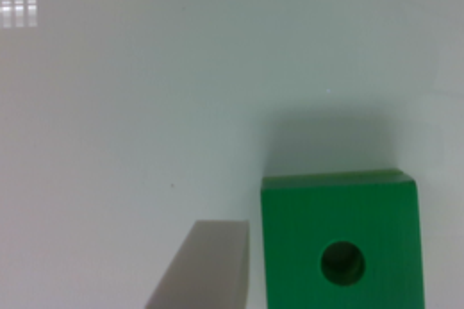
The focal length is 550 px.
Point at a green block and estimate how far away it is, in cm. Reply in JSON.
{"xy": [341, 233], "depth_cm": 20.8}
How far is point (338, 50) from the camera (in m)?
0.24
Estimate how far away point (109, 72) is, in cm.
23.7
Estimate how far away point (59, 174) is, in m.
0.24
